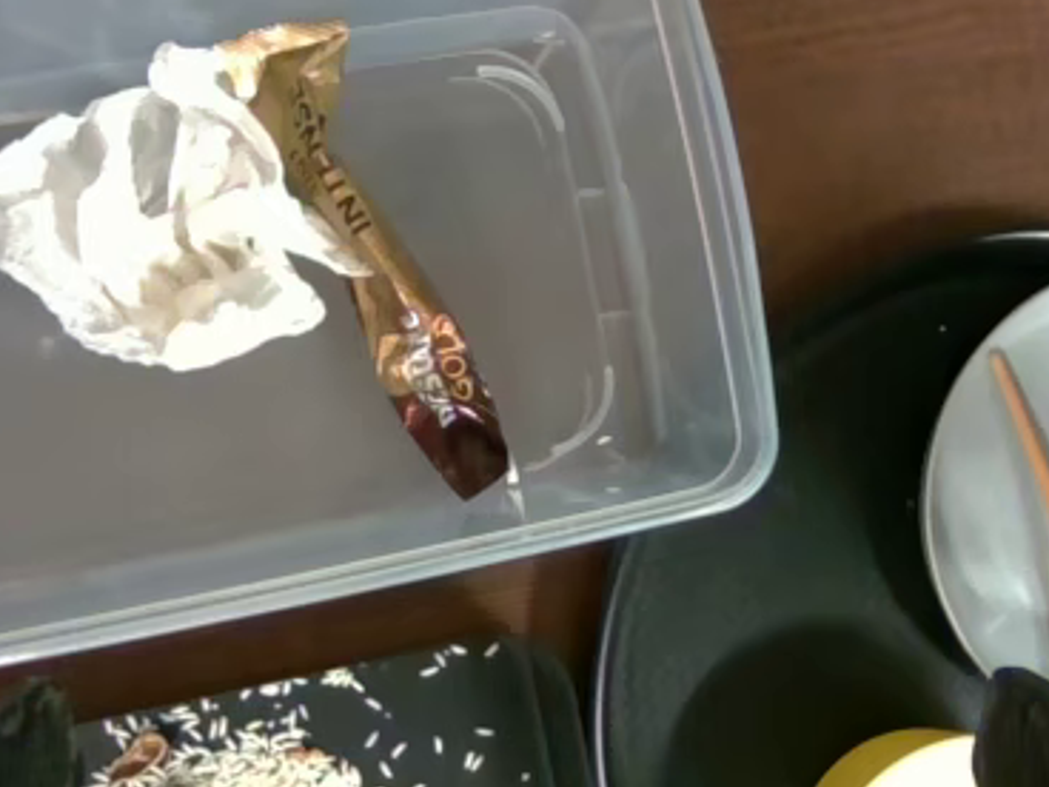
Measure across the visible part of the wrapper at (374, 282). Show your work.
Real size ≈ 16.0 cm
Opposite edges: (274, 27), (456, 491)
Size in pixels = sqrt((456 - 274)^2 + (491 - 27)^2) = 498 px
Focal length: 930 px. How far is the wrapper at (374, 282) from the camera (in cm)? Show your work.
Distance = focal length * real size / size in pixels = 930 * 16.0 / 498 = 29.9 cm
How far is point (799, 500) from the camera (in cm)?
35.5
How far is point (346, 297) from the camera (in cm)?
34.2
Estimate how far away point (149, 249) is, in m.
0.296
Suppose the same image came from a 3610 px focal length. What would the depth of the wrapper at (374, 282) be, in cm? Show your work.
Distance = focal length * real size / size in pixels = 3610 * 16.0 / 498 = 116.0 cm
